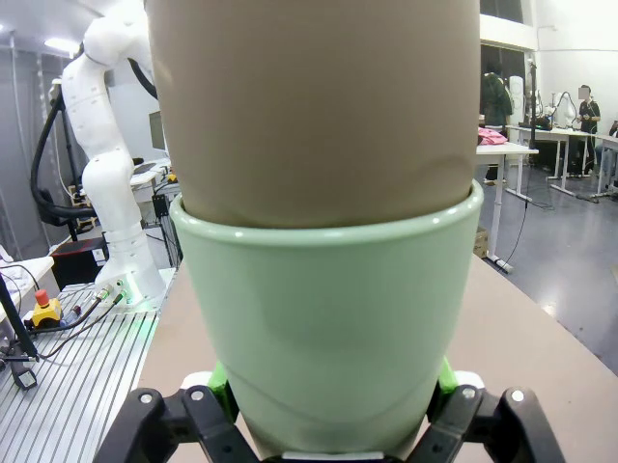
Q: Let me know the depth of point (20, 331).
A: Approximately 0.475 metres.
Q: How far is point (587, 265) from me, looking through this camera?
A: Approximately 2.125 metres.
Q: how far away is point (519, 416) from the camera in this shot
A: Approximately 0.072 metres.
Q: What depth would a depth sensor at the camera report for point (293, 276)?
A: Approximately 0.063 metres.
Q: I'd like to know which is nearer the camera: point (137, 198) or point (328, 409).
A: Point (328, 409).
